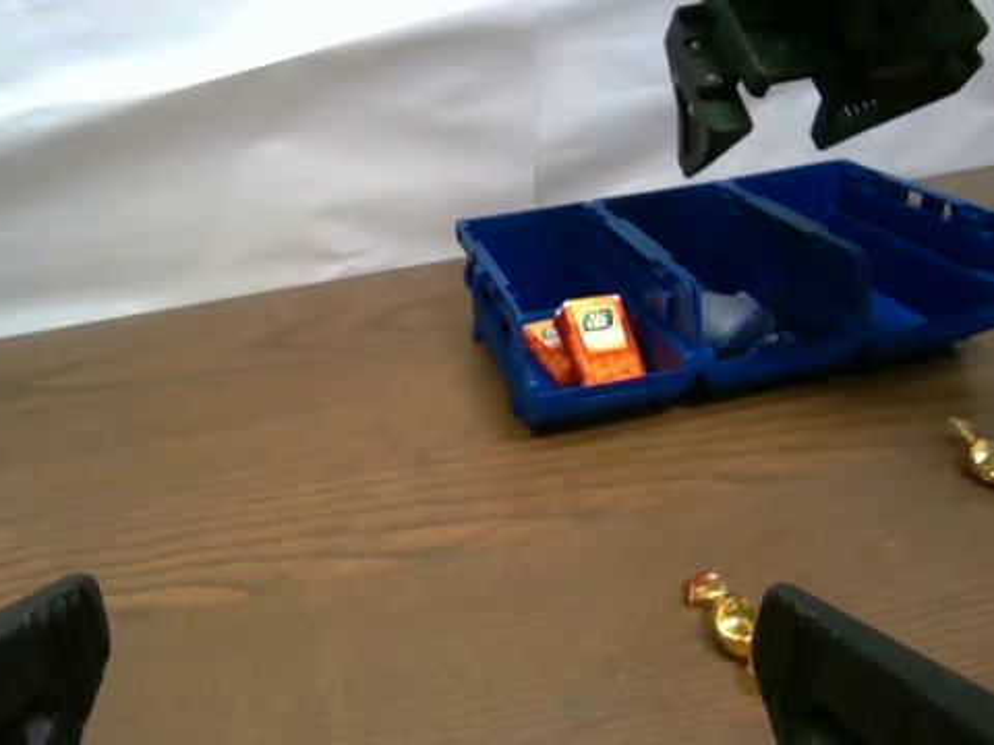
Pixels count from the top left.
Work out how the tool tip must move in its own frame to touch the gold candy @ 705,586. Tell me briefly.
Go 4.5 in right, 5.3 in down and 6.0 in forward.
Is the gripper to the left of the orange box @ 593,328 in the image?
yes
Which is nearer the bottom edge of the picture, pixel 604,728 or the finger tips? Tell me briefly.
Pixel 604,728 is nearer the bottom of the picture than the finger tips.
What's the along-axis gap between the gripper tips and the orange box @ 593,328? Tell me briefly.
11.9 in or so.
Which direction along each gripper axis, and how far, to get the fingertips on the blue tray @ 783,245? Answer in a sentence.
The gripper should go 8.2 in right, 1.6 in down and 14.1 in forward.
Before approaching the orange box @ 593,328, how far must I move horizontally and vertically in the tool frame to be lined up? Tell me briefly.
Move the gripper 3.3 in right and 3.1 in down.
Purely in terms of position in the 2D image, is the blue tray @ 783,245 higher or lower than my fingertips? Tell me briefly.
In the 2D image, the blue tray @ 783,245 appears higher than the fingertips.
